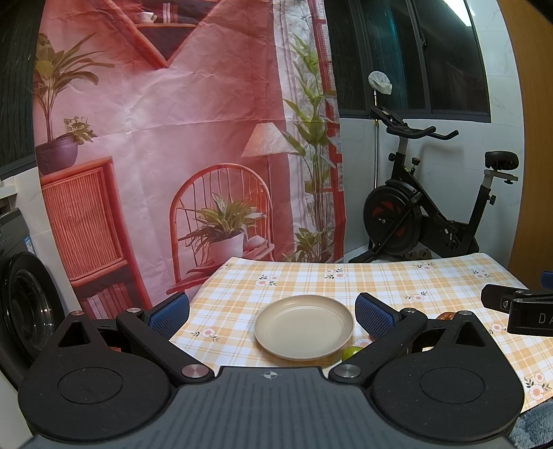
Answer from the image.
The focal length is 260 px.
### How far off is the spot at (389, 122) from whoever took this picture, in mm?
Close to 1297 millimetres.

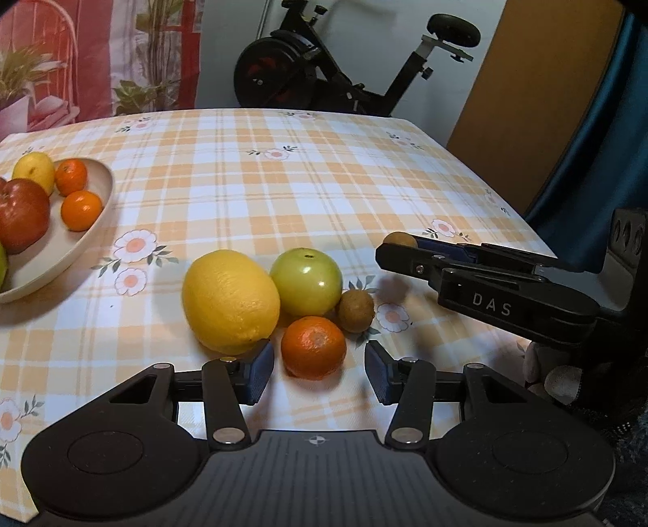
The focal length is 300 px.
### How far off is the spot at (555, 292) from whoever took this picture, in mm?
Close to 120 millimetres.

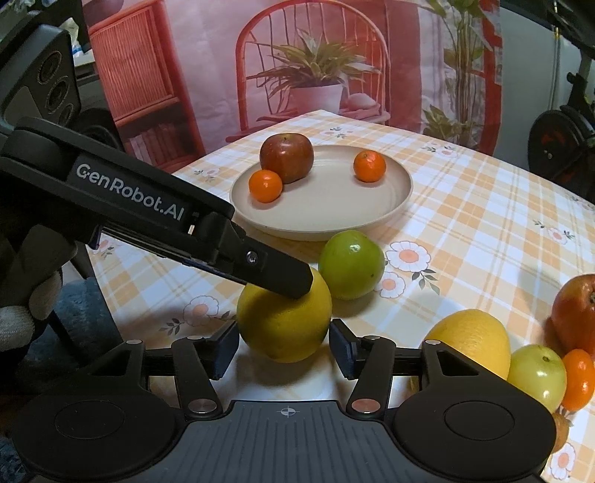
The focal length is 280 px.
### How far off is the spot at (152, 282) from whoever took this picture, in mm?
Close to 247 millimetres.

